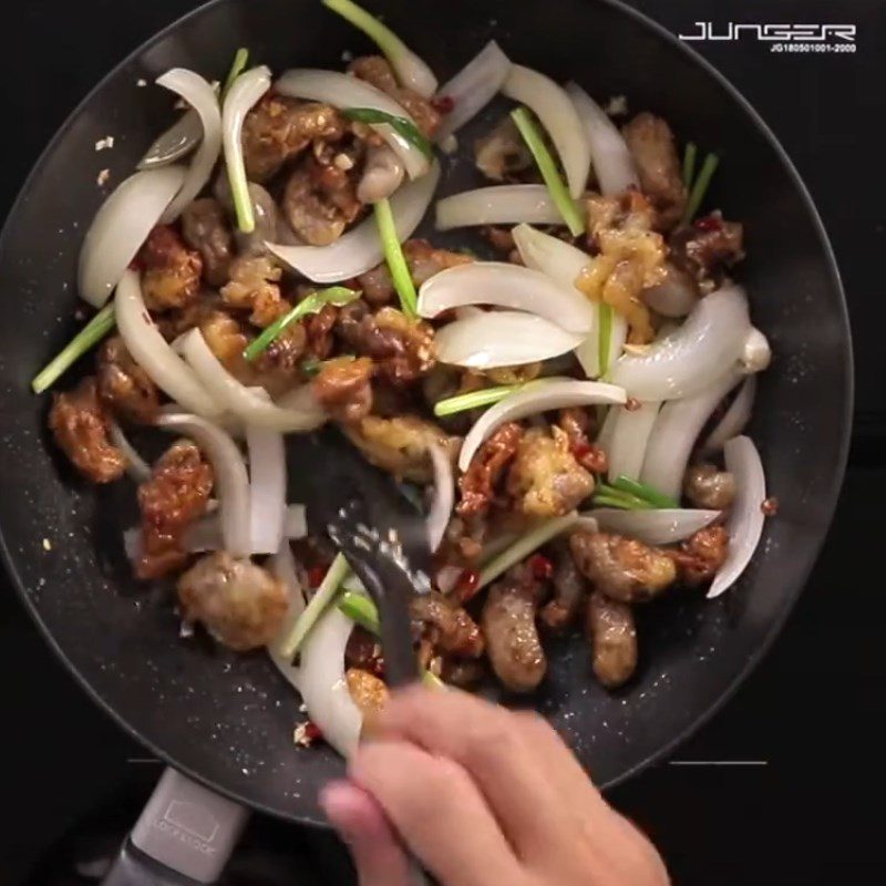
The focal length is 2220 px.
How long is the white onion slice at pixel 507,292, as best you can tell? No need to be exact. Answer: I make the white onion slice at pixel 507,292 about 6 centimetres.
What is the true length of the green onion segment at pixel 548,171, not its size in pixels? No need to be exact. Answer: Probably 5 centimetres.
